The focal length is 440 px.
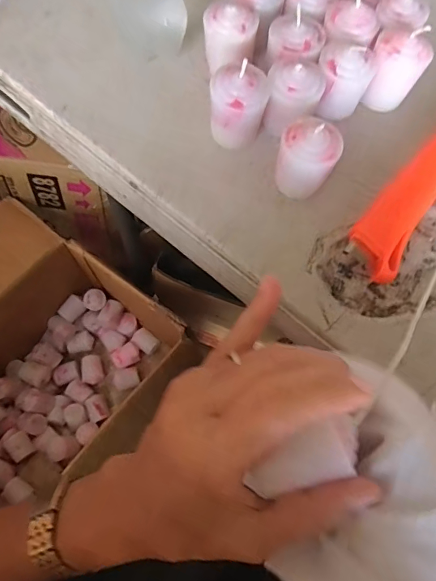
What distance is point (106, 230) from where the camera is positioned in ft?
2.612

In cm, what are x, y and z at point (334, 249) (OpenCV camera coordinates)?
(7.7, -2.7, 29.5)

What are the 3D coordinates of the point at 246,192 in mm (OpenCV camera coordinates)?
(19, -68, 307)

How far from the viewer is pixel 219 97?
283 mm

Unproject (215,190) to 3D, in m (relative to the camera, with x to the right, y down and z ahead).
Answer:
(-0.002, -0.069, 0.307)

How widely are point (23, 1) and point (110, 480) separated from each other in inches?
14.87

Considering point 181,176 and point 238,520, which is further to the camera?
point 181,176

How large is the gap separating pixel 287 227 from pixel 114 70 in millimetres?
187

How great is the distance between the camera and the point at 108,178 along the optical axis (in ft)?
1.082

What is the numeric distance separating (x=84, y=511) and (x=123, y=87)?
28.9 cm

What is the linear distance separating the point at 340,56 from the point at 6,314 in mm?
629

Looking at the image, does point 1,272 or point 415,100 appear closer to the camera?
point 415,100

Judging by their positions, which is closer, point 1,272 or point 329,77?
point 329,77

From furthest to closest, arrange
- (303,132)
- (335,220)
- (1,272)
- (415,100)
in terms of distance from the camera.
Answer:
(1,272) > (415,100) > (335,220) > (303,132)

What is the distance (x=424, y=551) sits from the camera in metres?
0.174

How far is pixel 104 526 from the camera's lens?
0.211 m

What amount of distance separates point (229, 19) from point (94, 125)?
0.390 ft

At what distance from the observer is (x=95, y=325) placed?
0.825 meters

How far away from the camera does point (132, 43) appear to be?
34.6 centimetres

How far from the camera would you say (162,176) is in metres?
0.306

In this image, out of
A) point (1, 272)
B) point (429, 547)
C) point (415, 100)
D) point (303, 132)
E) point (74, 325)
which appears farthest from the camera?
point (74, 325)

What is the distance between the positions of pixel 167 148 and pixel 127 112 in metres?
0.045

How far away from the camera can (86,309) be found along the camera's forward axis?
0.827 m
